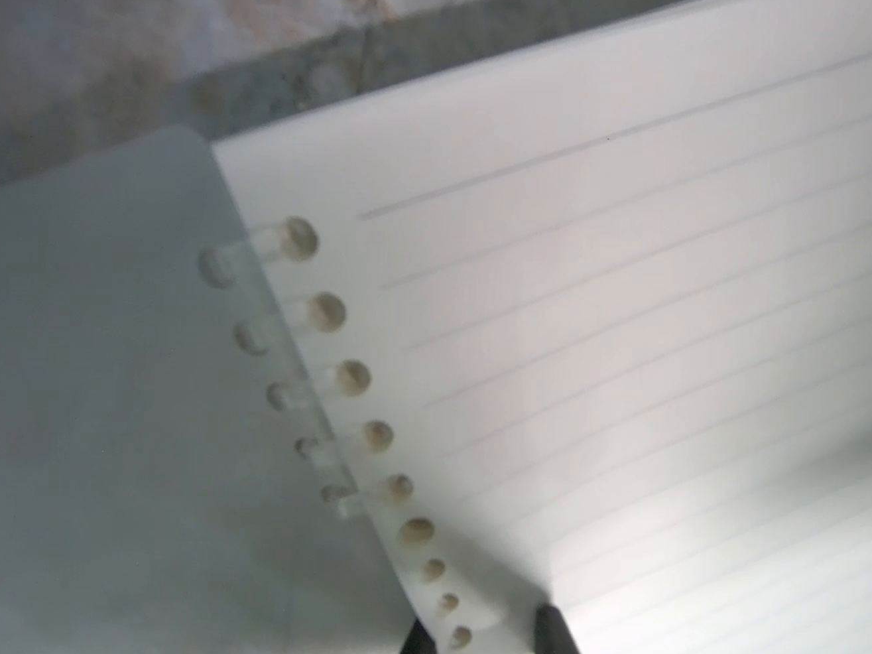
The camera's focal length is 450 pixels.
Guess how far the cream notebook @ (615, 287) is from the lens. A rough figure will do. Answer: 0.08 m
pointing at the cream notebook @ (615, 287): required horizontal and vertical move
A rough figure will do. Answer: Right 0.02 m / up 0.06 m
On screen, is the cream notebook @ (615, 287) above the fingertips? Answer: Yes
